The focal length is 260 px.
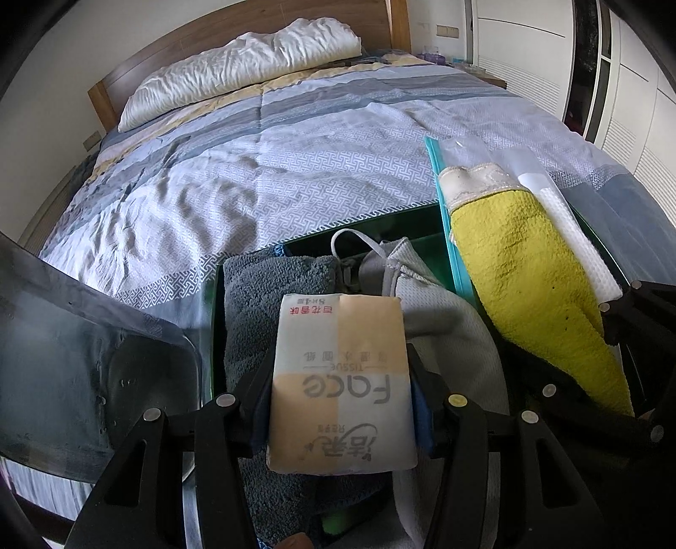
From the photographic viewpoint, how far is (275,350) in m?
0.099

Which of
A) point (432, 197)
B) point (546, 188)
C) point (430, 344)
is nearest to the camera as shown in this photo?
point (430, 344)

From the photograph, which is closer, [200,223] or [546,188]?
[546,188]

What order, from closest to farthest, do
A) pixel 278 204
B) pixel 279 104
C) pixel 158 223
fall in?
pixel 278 204 → pixel 158 223 → pixel 279 104

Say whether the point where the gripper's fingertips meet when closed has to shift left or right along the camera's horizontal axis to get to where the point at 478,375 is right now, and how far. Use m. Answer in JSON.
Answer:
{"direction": "right", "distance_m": 0.068}

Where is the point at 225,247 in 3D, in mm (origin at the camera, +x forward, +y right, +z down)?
(225, -106, -35)

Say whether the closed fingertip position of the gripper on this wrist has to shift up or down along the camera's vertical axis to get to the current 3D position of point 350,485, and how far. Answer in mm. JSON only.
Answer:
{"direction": "down", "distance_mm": 47}

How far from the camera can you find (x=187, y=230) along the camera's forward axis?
0.839 feet

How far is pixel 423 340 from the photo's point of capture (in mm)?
125

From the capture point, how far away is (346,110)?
0.397 m

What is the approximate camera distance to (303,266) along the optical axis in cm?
14.7

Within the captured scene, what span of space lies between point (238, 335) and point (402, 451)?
0.100 m

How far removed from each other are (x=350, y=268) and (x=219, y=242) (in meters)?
0.133

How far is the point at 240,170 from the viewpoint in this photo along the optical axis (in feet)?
1.031

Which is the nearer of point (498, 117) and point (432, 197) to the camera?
point (432, 197)

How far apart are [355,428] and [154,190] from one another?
48.3 centimetres

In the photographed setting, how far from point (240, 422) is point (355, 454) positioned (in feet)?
0.123

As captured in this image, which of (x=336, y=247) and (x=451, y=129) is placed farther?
(x=451, y=129)

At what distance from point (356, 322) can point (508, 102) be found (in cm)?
63.0

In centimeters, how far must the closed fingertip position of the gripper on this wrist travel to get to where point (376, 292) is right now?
5.9

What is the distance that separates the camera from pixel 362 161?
27.0cm

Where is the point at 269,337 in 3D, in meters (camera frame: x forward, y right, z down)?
(0.126, -0.035, 0.026)

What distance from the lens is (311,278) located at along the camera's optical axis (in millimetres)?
141

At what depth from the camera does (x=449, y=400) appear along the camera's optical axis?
7.3 cm

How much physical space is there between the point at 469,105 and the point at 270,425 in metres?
0.560

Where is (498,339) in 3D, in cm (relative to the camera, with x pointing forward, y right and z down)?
(12.4, 8.8, 3.0)

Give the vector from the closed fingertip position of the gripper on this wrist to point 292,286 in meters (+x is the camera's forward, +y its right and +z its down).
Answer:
(0.009, -0.025, -0.034)
